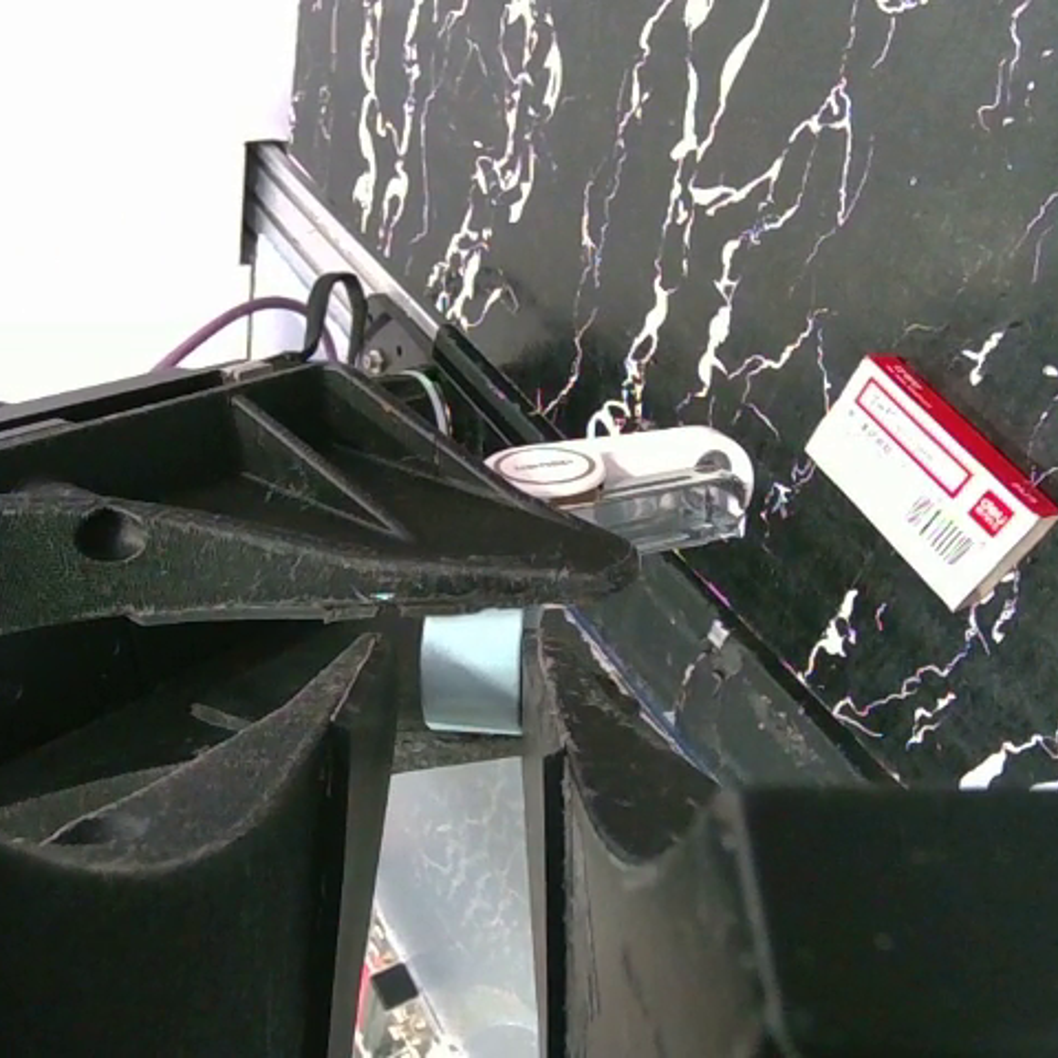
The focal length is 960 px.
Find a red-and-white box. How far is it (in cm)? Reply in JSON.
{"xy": [931, 483], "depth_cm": 26.8}
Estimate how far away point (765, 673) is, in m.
0.359
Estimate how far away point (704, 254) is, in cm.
34.6
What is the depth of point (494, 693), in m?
0.148
